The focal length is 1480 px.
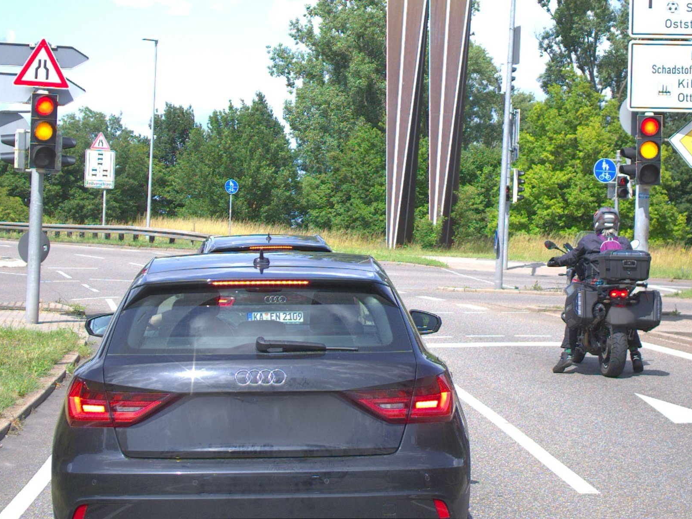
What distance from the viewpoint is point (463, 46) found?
6376 centimetres

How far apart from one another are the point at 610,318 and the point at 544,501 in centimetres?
646

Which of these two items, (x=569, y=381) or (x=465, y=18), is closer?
(x=569, y=381)

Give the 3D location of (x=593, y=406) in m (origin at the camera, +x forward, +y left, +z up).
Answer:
(12.85, -2.14, -1.27)

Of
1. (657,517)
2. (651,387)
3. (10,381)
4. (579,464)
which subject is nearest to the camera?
(657,517)

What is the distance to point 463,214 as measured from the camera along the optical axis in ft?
210

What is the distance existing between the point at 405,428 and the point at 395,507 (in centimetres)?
33

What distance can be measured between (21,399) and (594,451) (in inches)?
187

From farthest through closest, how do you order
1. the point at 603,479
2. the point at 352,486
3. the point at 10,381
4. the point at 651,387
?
the point at 651,387 > the point at 10,381 > the point at 603,479 > the point at 352,486

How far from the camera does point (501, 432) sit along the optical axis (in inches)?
436

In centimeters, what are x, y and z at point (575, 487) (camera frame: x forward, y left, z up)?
(882, -136, -134)

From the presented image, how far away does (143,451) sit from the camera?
18.9ft

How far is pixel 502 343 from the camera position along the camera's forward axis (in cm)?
1905

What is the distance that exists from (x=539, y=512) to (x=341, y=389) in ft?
8.58

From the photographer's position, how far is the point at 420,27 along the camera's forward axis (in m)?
64.8

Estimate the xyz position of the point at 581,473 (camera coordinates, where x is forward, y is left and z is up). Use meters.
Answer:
(9.33, -1.48, -1.33)

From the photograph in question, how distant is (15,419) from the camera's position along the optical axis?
36.9ft

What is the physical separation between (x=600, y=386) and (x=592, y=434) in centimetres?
328

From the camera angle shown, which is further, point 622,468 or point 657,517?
point 622,468

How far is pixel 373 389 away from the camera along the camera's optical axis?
5.81 metres

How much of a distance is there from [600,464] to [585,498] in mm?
1239

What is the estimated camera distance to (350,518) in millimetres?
5786

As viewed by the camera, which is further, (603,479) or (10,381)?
(10,381)
